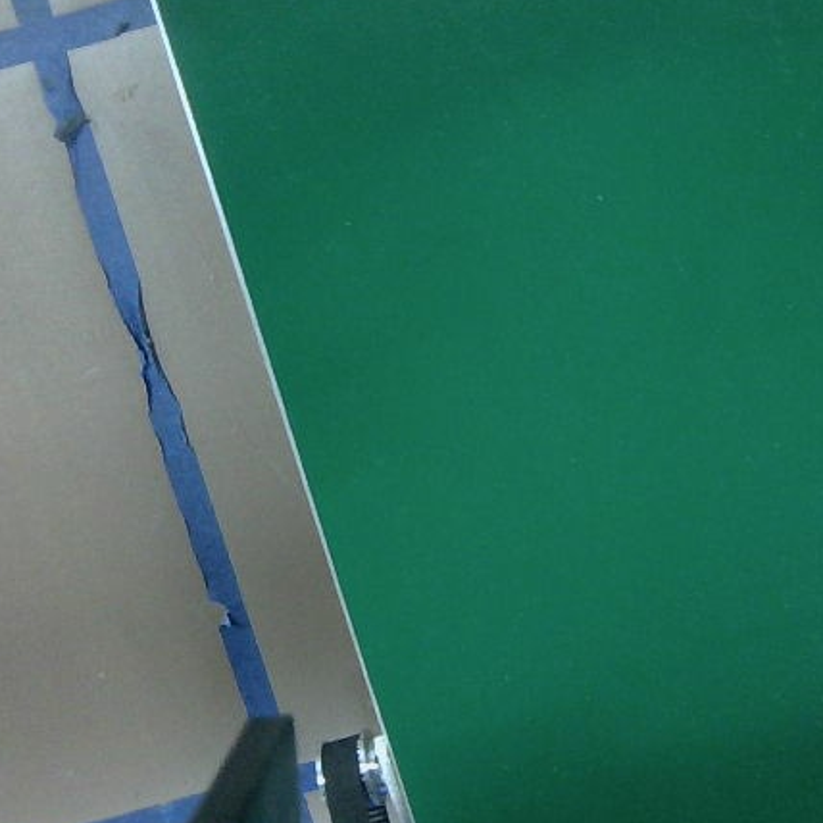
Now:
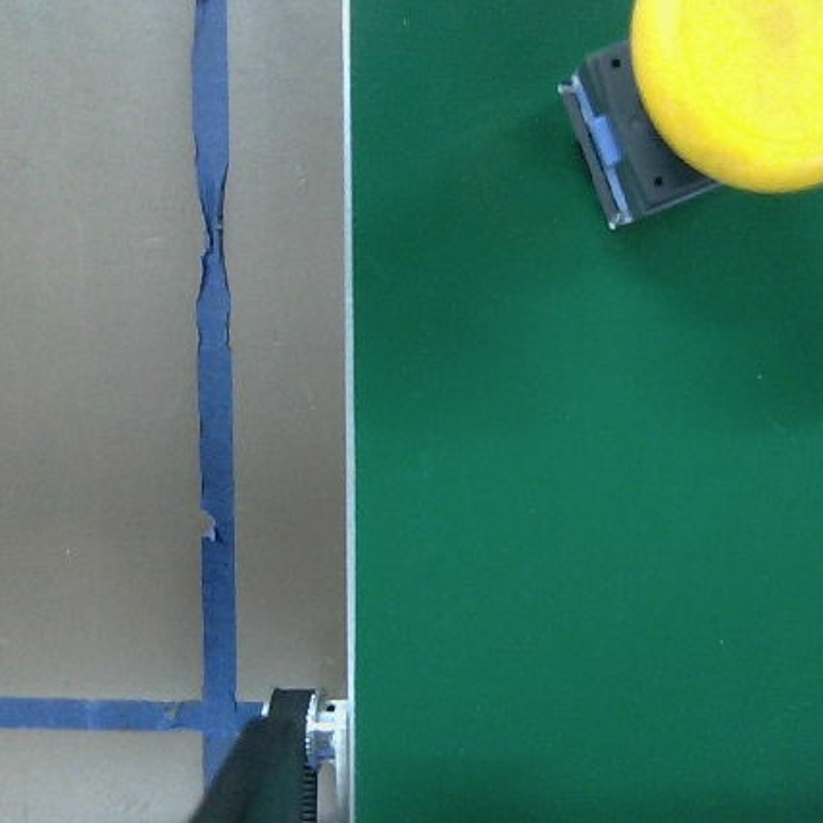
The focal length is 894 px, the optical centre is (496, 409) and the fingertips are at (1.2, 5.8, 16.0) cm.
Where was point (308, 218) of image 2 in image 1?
[226, 308]
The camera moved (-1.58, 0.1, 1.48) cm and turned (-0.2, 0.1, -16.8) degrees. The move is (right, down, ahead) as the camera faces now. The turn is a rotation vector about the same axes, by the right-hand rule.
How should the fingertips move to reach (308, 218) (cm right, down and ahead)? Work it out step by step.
Same point in image 1: (226, 308)
Lens distortion: small
With the camera's turn undone = (226, 308) rotated by (0.2, -0.1, 16.8) degrees = (265, 231)
Parallax in x = 265 − 308 = -43 px
Pixels from centre = 265 − 496 = -231 px
Depth = (focal length × move right − pixels from centre × move ahead) ÷ parallax = (894 × (-1.58) − (-231) × 1.48) ÷ (-43) = (-1412.52 − (-341.88)) ÷ (-43) = -1070.64 ÷ (-43) = 24.9 cm
Right of the camera = (x − centre x) × depth ÷ focal length = (308 − 496) × 24.9 ÷ 894 = -5.2 cm
Down from the camera = (y − centre y) × depth ÷ focal length = (218 − 409) × 24.9 ÷ 894 = -5.3 cm
From the fingertips = (right, down, depth) − fingertips = (-5.2, -5.3, 24.9) − (1.2, 5.8, 16.0) = (-6.4, -11.1, 8.9) cm
Between the fingers? no
